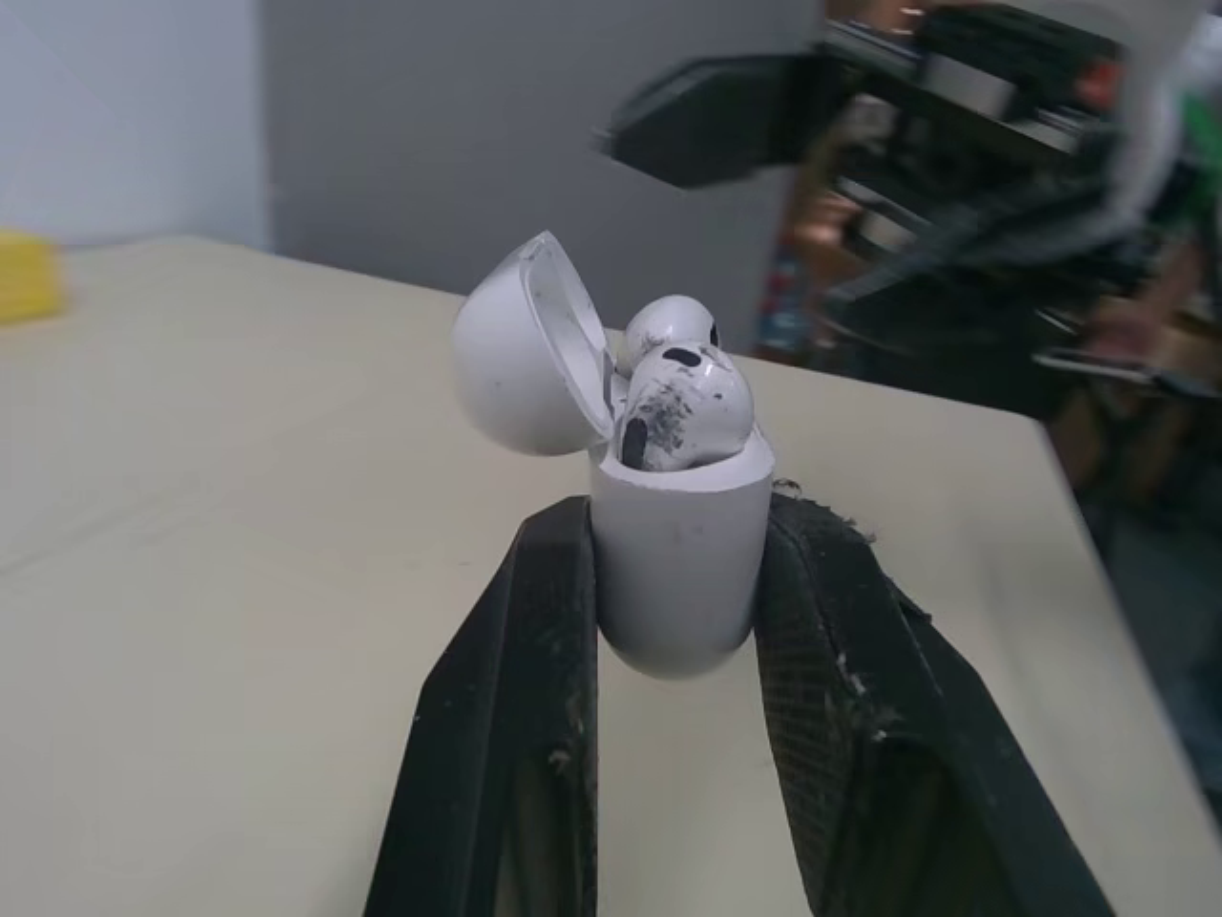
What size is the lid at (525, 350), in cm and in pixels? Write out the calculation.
True size ~ 2.0 cm
Endpoints: (490, 275), (573, 451)
Apparent size = sqrt((573 - 490)**2 + (451 - 275)**2) = 195 px
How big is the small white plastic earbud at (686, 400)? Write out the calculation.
True size ~ 1.4 cm
Endpoints: (686, 342), (686, 469)
Apparent size = 469 - 342 = 127 px
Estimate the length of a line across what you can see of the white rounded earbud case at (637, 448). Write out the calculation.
True size ~ 4.8 cm
Endpoints: (516, 252), (748, 629)
Apparent size = sqrt((748 - 516)**2 + (629 - 252)**2) = 443 px
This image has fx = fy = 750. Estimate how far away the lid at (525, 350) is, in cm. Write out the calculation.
Depth = focal length * true size / apparent size = 750 * 2.0 / 195 = 7.7 cm
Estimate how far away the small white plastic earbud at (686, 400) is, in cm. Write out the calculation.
Depth = focal length * true size / apparent size = 750 * 1.4 / 127 = 8.3 cm
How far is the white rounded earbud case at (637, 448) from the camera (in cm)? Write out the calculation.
Depth = focal length * true size / apparent size = 750 * 4.8 / 443 = 8.1 cm
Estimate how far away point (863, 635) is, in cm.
6.5
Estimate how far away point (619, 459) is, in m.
0.078
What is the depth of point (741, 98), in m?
0.166
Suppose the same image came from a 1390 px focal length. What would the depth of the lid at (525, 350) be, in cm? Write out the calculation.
Depth = focal length * true size / apparent size = 1390 * 2.0 / 195 = 14.3 cm
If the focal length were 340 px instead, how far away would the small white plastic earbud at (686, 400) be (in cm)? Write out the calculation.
Depth = focal length * true size / apparent size = 340 * 1.4 / 127 = 3.7 cm
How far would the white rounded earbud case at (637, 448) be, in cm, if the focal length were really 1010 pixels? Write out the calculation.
Depth = focal length * true size / apparent size = 1010 * 4.8 / 443 = 10.9 cm
